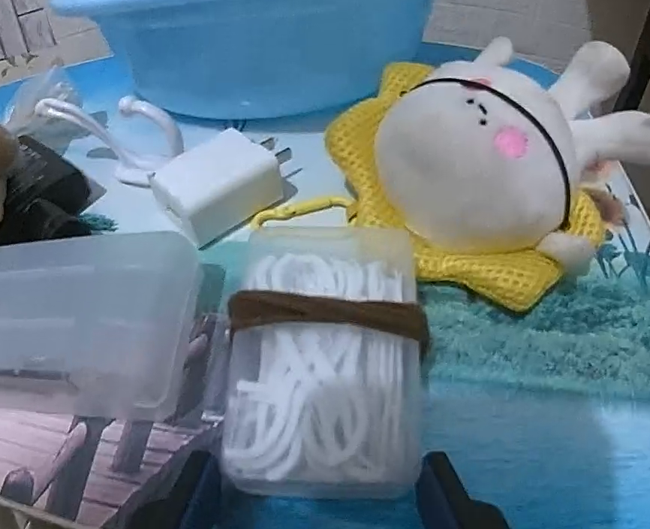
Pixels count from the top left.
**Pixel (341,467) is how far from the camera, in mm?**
About 109 mm.

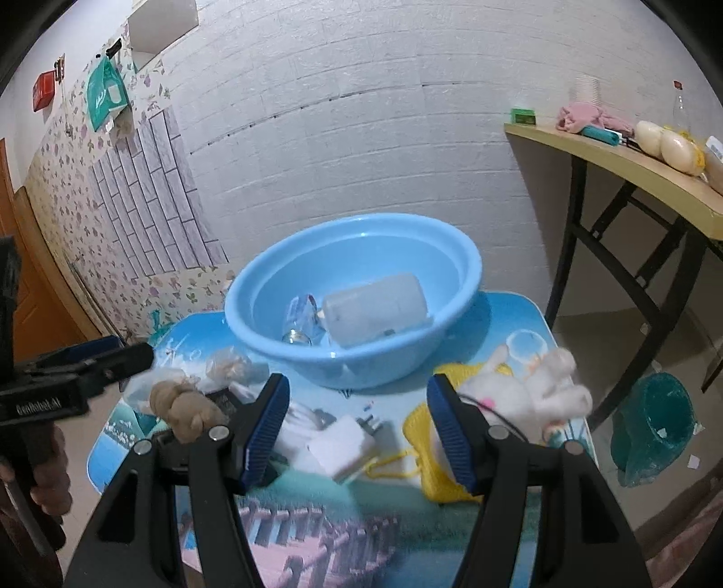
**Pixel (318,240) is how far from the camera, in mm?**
About 373 mm.

